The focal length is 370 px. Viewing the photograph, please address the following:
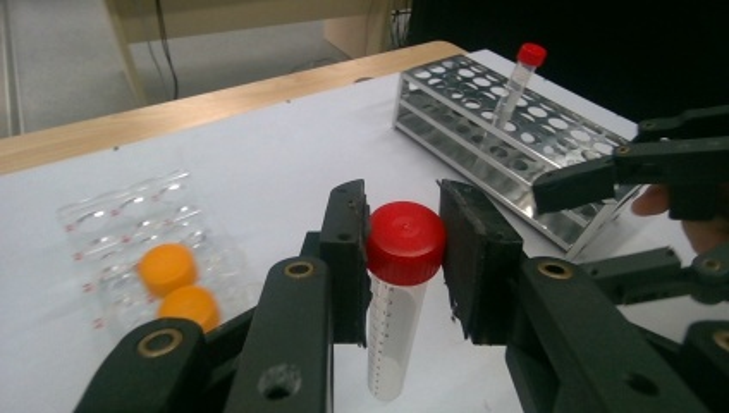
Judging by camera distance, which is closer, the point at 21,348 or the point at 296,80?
the point at 21,348

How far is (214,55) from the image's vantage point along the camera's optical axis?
199.6cm

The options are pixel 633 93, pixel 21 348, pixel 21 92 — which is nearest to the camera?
pixel 21 348

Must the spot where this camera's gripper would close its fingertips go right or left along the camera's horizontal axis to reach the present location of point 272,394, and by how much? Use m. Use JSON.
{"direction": "left", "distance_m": 0.022}

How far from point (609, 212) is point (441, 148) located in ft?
0.563

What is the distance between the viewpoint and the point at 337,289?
0.264ft

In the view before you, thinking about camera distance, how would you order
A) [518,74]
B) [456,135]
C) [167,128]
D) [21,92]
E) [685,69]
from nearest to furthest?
1. [518,74]
2. [456,135]
3. [167,128]
4. [685,69]
5. [21,92]

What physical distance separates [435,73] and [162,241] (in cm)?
32.1

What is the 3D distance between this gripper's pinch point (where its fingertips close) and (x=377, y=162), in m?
0.296

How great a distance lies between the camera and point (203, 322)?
13.4 centimetres

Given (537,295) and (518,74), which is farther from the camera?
(518,74)

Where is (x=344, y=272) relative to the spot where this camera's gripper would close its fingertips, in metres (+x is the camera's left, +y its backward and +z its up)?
(0.014, 0.032, -0.012)

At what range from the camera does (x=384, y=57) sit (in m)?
0.643

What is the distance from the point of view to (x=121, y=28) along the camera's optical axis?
1288mm

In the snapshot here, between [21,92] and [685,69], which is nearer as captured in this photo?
[685,69]

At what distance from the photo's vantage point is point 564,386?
0.179ft

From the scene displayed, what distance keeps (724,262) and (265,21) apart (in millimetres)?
1640

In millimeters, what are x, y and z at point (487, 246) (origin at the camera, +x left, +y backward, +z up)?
(-25, -76, -8)

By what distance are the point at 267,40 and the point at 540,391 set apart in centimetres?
243.8

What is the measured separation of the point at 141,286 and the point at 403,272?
0.167m

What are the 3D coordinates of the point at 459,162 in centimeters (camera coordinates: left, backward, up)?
(-10.0, -39.1, 4.6)

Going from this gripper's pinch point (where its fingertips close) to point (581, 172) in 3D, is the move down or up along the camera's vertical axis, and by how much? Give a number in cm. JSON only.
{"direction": "up", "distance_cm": 1.9}

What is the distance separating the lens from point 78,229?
0.720 ft

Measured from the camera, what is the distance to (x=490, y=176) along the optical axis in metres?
0.372

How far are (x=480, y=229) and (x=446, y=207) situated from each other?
24mm

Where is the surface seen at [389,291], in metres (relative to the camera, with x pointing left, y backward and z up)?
(-0.007, -0.104, -0.024)

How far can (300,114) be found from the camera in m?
0.456
